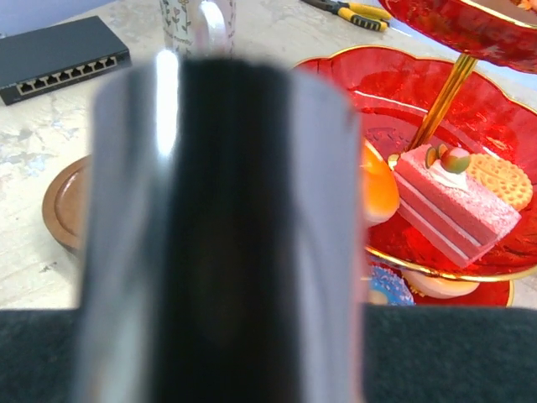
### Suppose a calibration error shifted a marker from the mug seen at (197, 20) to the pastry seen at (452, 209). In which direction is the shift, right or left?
right

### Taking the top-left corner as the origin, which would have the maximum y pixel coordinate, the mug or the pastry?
the pastry

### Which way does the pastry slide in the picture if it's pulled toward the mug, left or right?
left

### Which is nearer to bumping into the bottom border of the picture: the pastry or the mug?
the pastry

